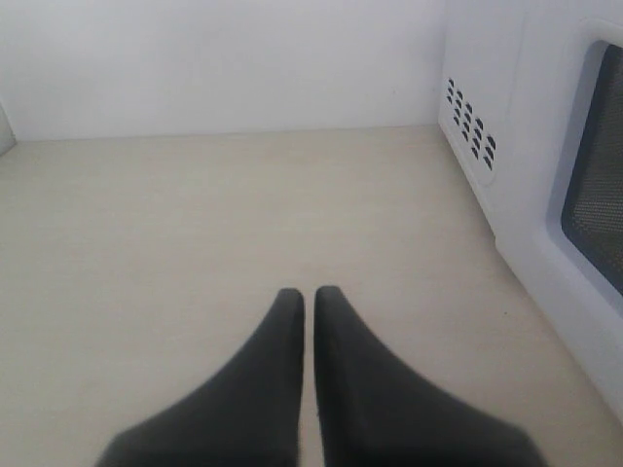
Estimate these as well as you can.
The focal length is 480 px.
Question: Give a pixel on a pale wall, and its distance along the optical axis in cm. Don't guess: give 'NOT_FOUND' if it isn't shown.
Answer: (223, 57), 59.7 cm

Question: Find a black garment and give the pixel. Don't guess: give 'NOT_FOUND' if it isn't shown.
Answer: NOT_FOUND

